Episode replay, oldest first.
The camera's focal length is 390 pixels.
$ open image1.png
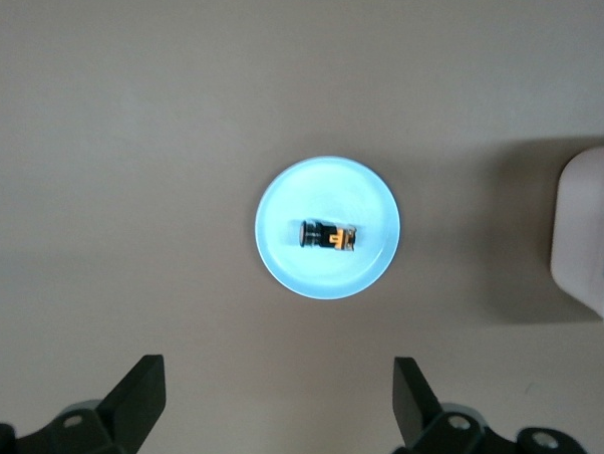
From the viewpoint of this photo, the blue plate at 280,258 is 20.5 inches away.
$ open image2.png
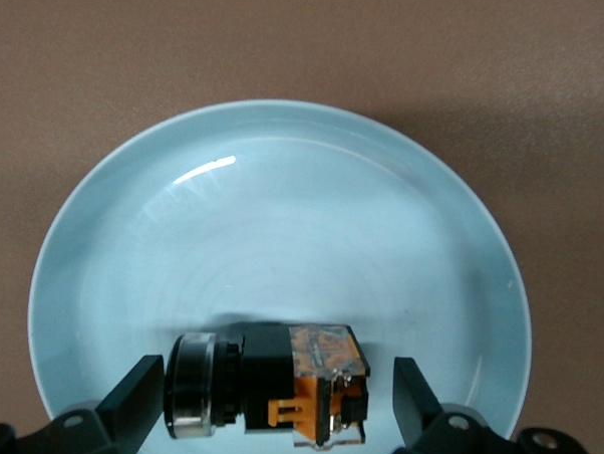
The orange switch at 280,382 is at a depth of 4.9 inches.
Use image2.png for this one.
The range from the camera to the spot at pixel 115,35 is 5.7 inches.
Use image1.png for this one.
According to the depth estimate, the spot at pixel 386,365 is 22.0 inches from the camera.
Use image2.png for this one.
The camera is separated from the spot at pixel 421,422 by 4.6 inches.
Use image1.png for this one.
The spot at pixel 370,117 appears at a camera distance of 19.4 inches.
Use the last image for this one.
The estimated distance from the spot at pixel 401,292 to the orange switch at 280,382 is 2.3 inches.
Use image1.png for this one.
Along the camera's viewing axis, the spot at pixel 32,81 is 18.9 inches out.
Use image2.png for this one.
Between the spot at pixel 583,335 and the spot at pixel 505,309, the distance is 1.8 inches.
